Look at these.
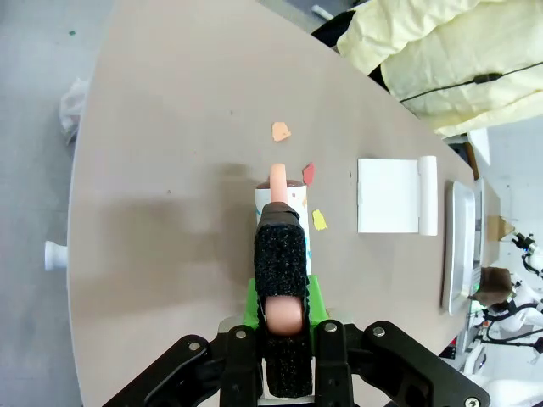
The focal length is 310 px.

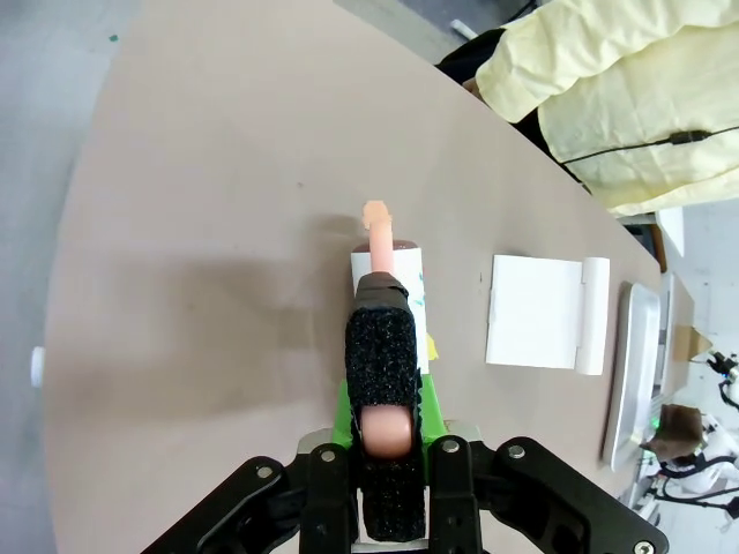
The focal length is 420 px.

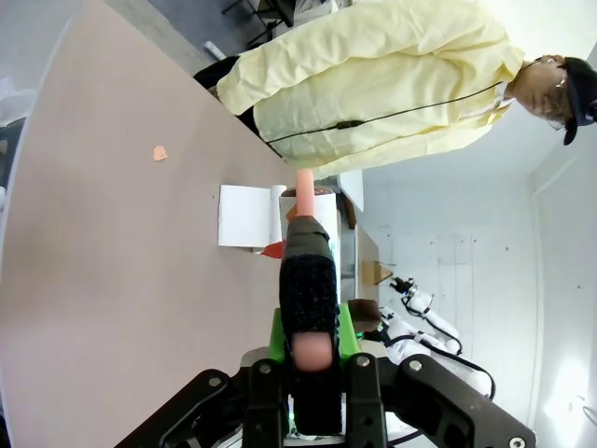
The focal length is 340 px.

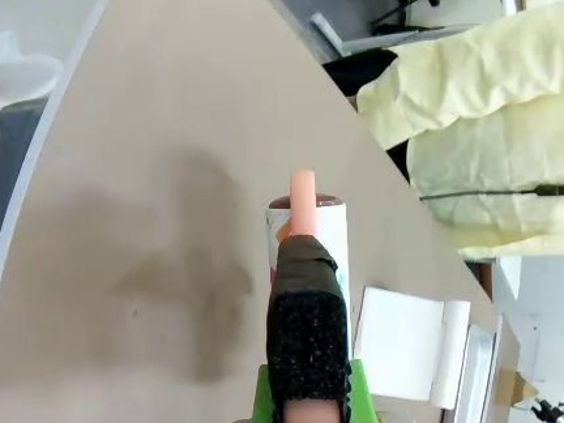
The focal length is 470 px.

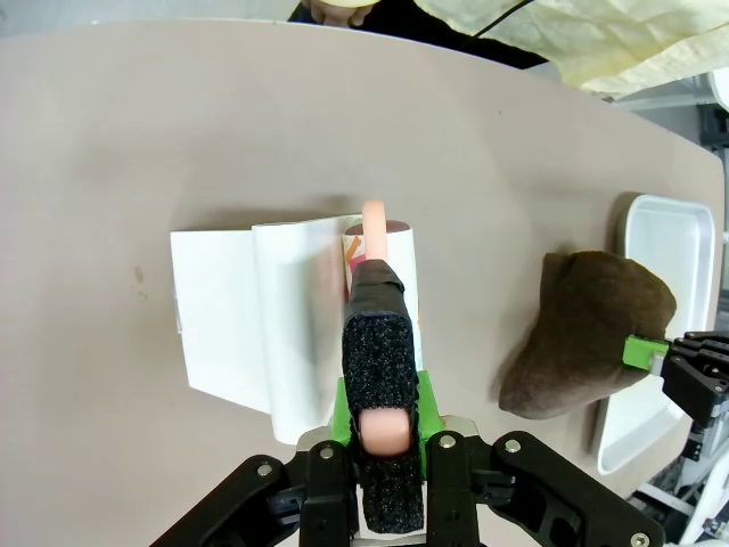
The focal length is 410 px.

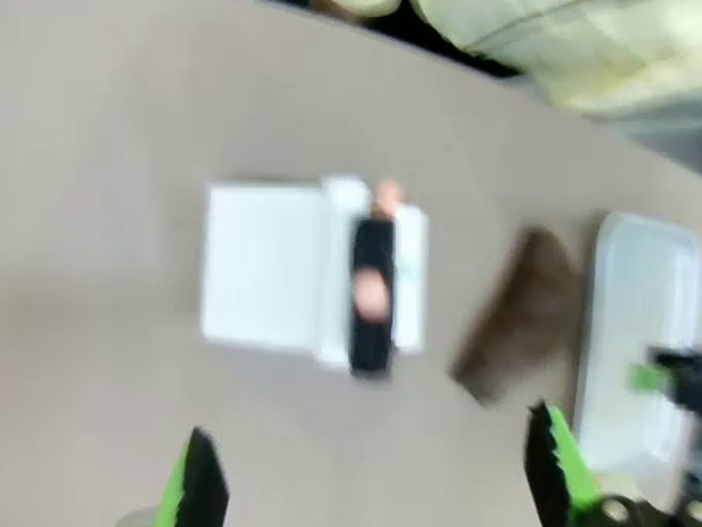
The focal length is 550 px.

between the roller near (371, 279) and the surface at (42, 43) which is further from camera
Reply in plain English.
I'd go with the surface at (42, 43).
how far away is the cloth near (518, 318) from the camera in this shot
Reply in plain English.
Maybe 51.7 cm.
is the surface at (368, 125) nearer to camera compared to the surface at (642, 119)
Yes
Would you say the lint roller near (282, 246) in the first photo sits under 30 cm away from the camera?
Yes
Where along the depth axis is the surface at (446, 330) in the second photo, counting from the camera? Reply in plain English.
Looks like 33.5 cm.
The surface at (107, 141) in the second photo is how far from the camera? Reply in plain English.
About 16.7 cm.
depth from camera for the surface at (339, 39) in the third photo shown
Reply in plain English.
It's 62.1 cm away.
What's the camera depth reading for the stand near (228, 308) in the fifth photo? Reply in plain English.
Roughly 21.5 cm.
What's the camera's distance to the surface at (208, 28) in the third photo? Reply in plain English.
Its depth is about 196.3 cm.
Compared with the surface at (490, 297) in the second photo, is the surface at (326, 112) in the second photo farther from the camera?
No
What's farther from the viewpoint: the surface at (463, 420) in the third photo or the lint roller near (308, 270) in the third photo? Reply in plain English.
It would be the lint roller near (308, 270) in the third photo.
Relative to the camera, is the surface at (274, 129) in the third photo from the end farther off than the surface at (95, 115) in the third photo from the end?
Yes
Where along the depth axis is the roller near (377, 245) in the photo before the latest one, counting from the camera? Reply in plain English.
Looks like 18.0 cm.
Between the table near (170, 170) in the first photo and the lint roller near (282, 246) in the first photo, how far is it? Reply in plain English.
Best guess: 15.7 cm.
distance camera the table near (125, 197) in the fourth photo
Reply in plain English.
Somewhere near 22.5 cm.
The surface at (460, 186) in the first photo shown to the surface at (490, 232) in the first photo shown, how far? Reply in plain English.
Straight line: 140.8 cm.
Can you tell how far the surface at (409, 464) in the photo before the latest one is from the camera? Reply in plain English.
Somewhere near 10.9 cm.
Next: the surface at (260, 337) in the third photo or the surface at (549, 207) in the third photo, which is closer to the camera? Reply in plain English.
The surface at (260, 337) in the third photo is nearer.
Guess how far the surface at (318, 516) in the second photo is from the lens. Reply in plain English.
Roughly 8.4 cm.
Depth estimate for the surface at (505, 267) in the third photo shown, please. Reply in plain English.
Roughly 344.3 cm.
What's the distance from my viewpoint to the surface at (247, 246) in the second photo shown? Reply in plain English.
It's roughly 22.3 cm from the lens.
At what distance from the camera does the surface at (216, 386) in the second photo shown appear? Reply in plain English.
21.2 cm or so.
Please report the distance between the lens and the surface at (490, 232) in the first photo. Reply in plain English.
Close to 177.0 cm.
